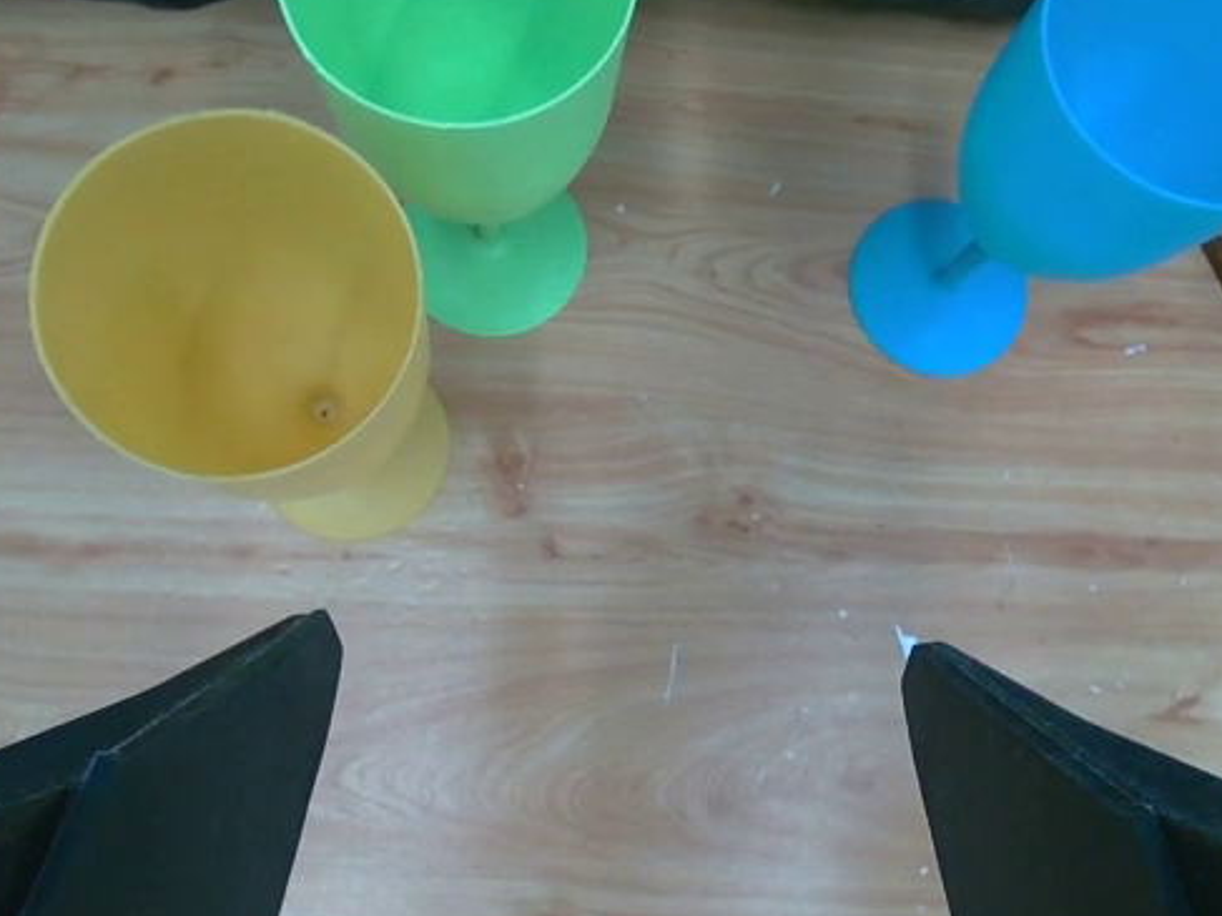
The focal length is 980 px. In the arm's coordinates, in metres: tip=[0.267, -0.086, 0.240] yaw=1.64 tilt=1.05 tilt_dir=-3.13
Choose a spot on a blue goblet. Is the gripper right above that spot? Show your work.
Blue goblet: at (1178, 86)
Spot straight below the gripper: (568, 684)
Offset right in the picture ≈ 0.171 m
Offset up in the picture ≈ 0.177 m
Picture right, in the arm's axes = (cos(yaw), sin(yaw)) = (cos(1.64), sin(1.64)) = (-0.069, 0.998)
Picture up, in the arm's axes = (-sin(yaw), cos(yaw)) = (-0.998, -0.069)
Move = offset right × picture right + offset up × picture up = 0.171 × (-0.069, 0.998) + 0.177 × (-0.998, -0.069) = (-0.188, 0.158) m
New position = tip + move = (0.267, -0.086) + (-0.188, 0.158) = (0.079, 0.072) m
Distance to move = √((-0.188)² + 0.158²) = 0.246 m
Lined up (within 0.02 m)? 0.246 ≥ 0.02, so no
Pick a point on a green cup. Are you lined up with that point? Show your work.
Green cup: at (460, 41)
Spot straight below the gripper: (568, 684)
Offset right in the picture ≈ -0.044 m
Offset up in the picture ≈ 0.191 m
Picture right, in the arm's axes = (cos(yaw), sin(yaw)) = (cos(1.64), sin(1.64)) = (-0.069, 0.998)
Picture up, in the arm's axes = (-sin(yaw), cos(yaw)) = (-0.998, -0.069)
Move = offset right × picture right + offset up × picture up = -0.044 × (-0.069, 0.998) + 0.191 × (-0.998, -0.069) = (-0.188, -0.057) m
New position = tip + move = (0.267, -0.086) + (-0.188, -0.057) = (0.079, -0.143) m
Distance to move = √((-0.188)² + (-0.057)²) = 0.196 m
Lined up (within 0.02 m)? 0.196 ≥ 0.02, so no
